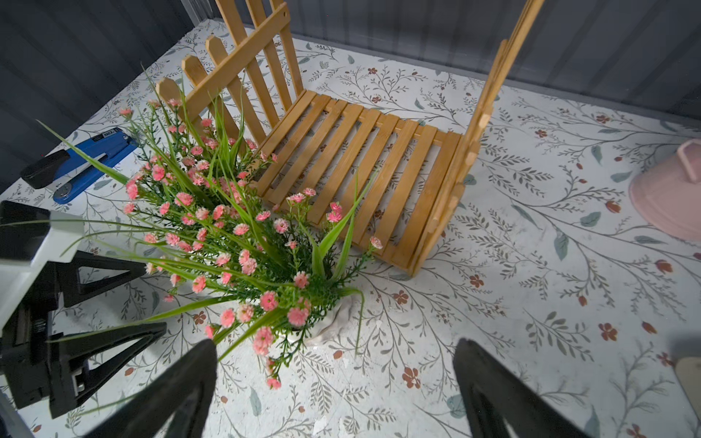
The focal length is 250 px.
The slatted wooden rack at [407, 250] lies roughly 9 inches from the fingertips.
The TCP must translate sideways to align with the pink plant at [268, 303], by 2 inches to the left.
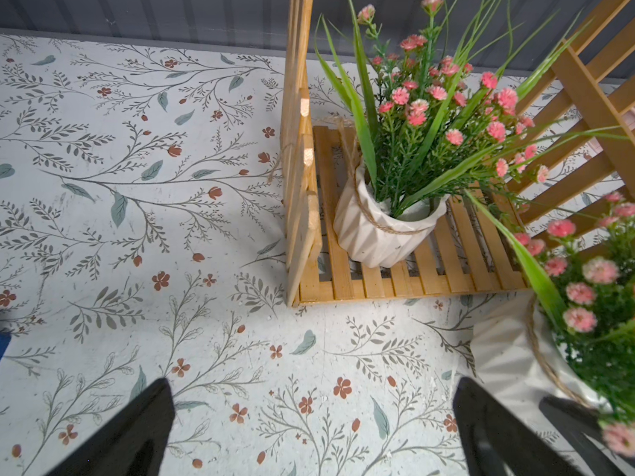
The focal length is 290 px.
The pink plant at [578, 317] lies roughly 6 inches from the fingertips.
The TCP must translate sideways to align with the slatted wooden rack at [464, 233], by 7 inches to the right.
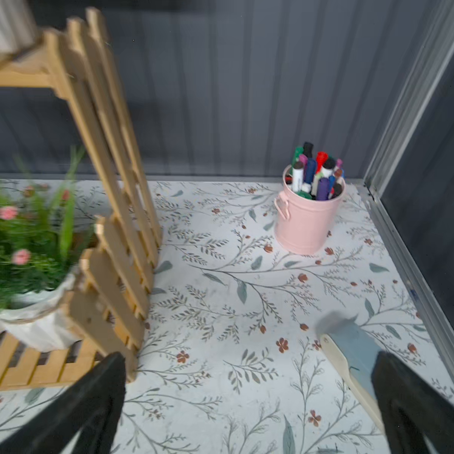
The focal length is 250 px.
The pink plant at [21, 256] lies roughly 12 inches from the fingertips.
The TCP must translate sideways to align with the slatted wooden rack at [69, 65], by 5 inches to the left.
